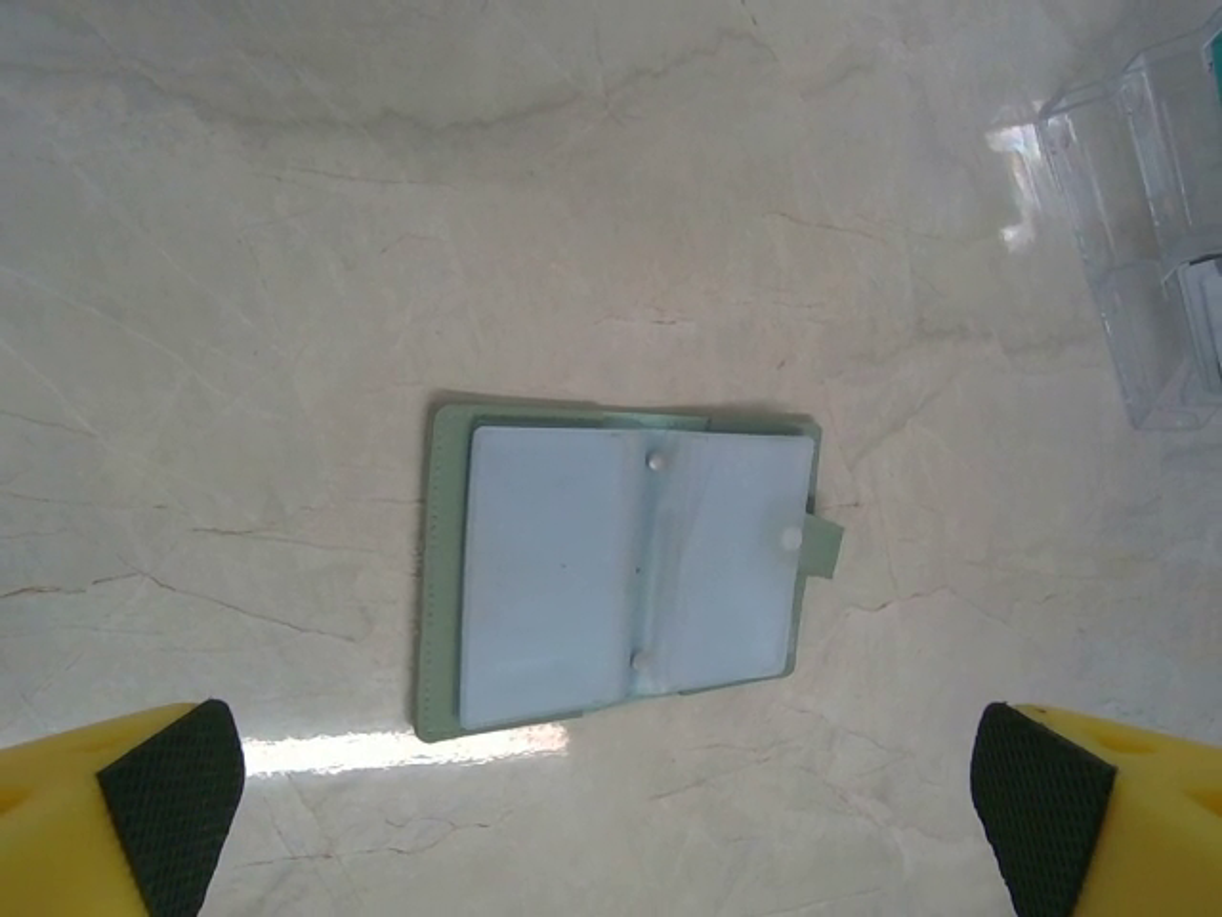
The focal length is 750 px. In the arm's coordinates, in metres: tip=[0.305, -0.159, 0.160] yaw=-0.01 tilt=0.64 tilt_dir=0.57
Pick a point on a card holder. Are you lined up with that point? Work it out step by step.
Card holder: pixel (623, 574)
Spot straight below the gripper: (336, 535)
Error right in the image ≈ 0.089 m
Error up in the image ≈ -0.022 m
Image right, in the arm's axes = (cos(yaw), sin(yaw)) = (cos(-0.01), sin(-0.01)) = (1.000, -0.010)
Image up, in the arm's axes = (-sin(yaw), cos(yaw)) = (0.010, 1.000)
Move = error right * image right + error up * image up = 0.089 * (1.000, -0.010) + (-0.022) * (0.010, 1.000) = (0.089, -0.023) m
New position = tip + move = (0.305, -0.159) + (0.089, -0.023) = (0.394, -0.182) m
Length of the move = sqrt(0.089^2 + (-0.023)^2) = 0.092 m
Lined up (within 0.02 m)? 0.092 >= 0.02, so no
